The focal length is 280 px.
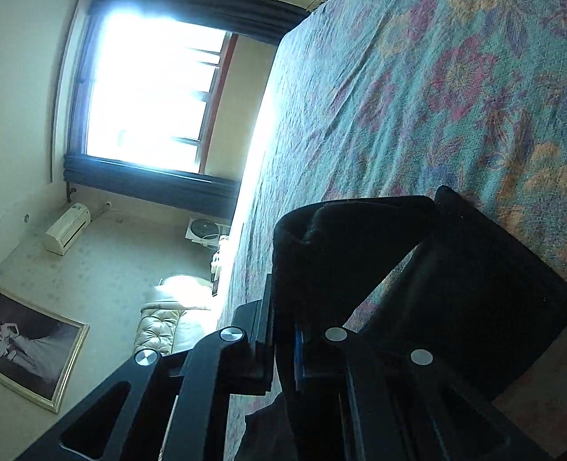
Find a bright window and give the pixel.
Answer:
(150,92)

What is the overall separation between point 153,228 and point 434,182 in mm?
3385

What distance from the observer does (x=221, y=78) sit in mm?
2697

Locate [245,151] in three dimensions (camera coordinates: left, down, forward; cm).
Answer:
(44.1, -90.6, 309.6)

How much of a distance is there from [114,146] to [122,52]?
1.191m

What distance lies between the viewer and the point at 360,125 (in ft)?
1.049

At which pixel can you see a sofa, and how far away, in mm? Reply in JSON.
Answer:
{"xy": [168, 320], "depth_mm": 1781}

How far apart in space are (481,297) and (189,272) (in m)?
2.765

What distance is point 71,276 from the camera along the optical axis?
6.703 ft

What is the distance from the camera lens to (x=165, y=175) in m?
2.931

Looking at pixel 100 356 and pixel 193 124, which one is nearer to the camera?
pixel 100 356

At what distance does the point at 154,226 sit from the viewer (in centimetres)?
318.2

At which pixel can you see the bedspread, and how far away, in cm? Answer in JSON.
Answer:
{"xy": [463, 79], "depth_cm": 15.5}

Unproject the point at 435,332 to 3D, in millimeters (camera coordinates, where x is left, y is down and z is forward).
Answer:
(-97, 67, 149)

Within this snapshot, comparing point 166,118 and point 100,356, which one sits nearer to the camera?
point 100,356

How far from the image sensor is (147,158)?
303.5 cm

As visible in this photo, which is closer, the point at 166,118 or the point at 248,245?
the point at 248,245

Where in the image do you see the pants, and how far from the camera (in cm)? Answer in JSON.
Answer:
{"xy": [329, 258], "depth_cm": 14.6}

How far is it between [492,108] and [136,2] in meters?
3.368

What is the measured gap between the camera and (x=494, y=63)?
0.401ft

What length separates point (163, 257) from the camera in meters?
2.732
